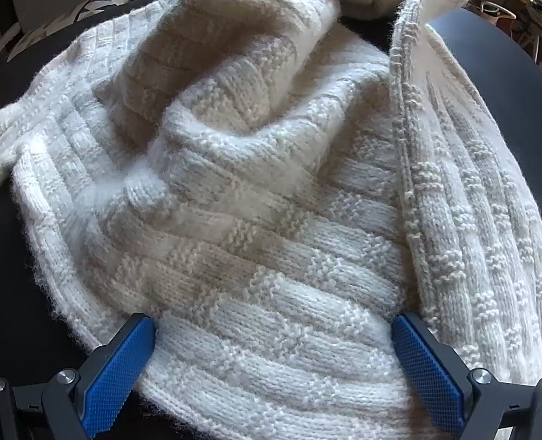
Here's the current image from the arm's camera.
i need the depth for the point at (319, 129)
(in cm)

11.1 cm

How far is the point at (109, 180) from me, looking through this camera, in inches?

5.0 in

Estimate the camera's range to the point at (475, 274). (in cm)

9.1 cm

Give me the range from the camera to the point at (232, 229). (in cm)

10.9 cm

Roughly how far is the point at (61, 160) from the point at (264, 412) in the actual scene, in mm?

175 mm

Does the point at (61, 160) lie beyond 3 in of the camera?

yes

